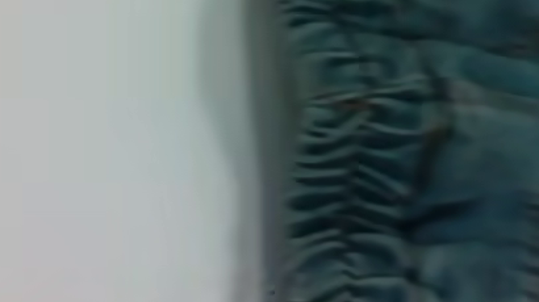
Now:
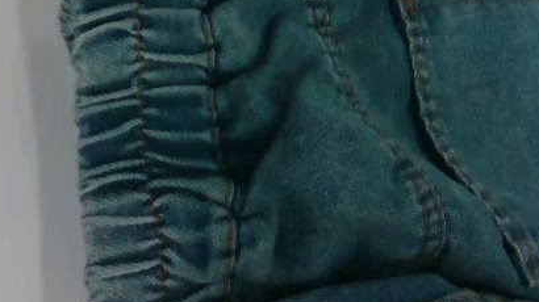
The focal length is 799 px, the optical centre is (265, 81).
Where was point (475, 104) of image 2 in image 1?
out of view
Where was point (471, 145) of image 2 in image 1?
out of view
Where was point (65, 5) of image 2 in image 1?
out of view
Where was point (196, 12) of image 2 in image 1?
out of view
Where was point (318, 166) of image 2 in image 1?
out of view
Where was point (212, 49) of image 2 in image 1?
out of view
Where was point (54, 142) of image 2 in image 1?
out of view
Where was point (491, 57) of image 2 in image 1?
out of view
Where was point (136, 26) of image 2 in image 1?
out of view
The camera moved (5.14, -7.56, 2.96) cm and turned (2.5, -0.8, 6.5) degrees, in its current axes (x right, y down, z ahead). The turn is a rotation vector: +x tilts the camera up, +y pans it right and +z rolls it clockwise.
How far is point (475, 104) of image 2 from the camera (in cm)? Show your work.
Same point in image 1: out of view, so can't triangulate
Depth by eye: about 30.0 cm
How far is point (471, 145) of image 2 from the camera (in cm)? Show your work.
Same point in image 1: out of view, so can't triangulate
Depth by eye: about 29.2 cm
